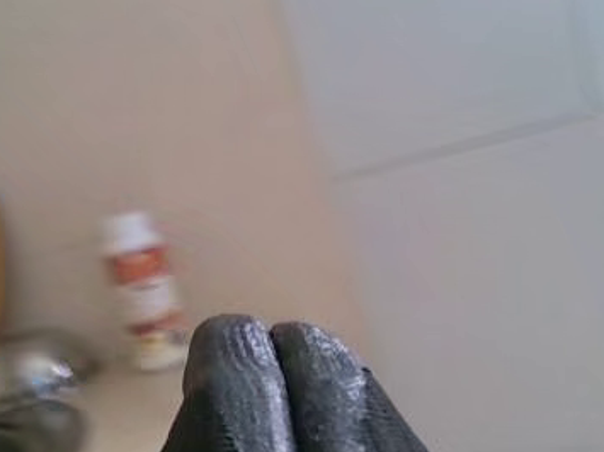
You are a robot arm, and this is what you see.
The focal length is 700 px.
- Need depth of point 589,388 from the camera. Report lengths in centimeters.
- 53.2 centimeters.
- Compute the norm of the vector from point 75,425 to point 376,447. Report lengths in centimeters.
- 46.3 centimeters.
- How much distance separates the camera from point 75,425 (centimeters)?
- 47.9 centimeters.
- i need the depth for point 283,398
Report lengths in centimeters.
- 7.2 centimeters.
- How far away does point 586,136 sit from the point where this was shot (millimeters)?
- 506 millimeters.
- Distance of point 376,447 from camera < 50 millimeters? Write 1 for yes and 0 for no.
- 0
